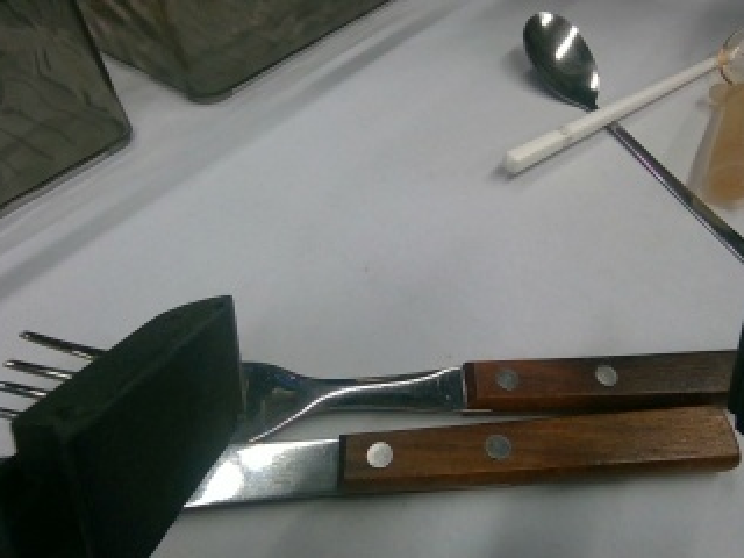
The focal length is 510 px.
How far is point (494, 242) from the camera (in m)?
0.173
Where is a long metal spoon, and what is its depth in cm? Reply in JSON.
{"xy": [556, 49], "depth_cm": 22.8}
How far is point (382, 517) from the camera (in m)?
0.116
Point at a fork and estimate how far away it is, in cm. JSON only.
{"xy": [598, 384], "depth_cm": 13.0}
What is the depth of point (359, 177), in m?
0.188
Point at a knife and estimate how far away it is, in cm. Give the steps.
Pixel: (654, 440)
Edges: (459, 427), (463, 487)
Span in the image = √((463 − 459)² + (487 − 427)²) = 60 px
Real span ≈ 1.3 cm
Distance from the camera = focal length × real span / span in the image = 510 × 1.3 / 60 = 11.1 cm
